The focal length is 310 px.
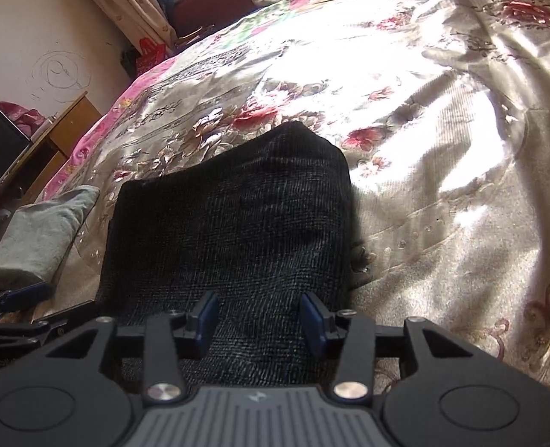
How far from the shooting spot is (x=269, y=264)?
0.200m

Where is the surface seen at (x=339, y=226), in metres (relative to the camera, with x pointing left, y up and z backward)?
(-0.041, -0.002, -0.201)

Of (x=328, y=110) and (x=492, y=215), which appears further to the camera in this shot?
(x=328, y=110)

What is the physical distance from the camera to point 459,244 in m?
0.172

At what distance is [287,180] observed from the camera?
22.8 centimetres

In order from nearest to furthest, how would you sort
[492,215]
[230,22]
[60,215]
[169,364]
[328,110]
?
1. [169,364]
2. [492,215]
3. [328,110]
4. [60,215]
5. [230,22]

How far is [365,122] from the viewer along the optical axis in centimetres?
30.1

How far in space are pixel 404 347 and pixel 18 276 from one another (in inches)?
19.94

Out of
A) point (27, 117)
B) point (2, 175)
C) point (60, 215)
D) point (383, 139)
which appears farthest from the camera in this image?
point (27, 117)

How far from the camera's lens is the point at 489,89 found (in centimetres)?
24.3

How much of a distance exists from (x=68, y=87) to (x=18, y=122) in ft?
1.854

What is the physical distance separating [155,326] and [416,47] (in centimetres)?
46.3

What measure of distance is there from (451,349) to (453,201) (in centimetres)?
15.2

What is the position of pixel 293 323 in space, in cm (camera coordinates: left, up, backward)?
(-1.0, -5.2, -16.1)

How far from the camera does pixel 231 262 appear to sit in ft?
0.702

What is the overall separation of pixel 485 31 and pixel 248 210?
438 mm

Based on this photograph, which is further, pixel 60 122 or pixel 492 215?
pixel 60 122

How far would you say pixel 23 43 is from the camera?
4.714ft

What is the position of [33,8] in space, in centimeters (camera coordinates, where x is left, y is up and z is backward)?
(177.4, 163.2, -143.9)

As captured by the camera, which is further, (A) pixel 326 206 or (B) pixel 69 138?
(B) pixel 69 138

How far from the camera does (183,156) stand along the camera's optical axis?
1.506 feet

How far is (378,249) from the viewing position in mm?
208

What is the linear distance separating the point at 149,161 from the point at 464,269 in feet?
1.616
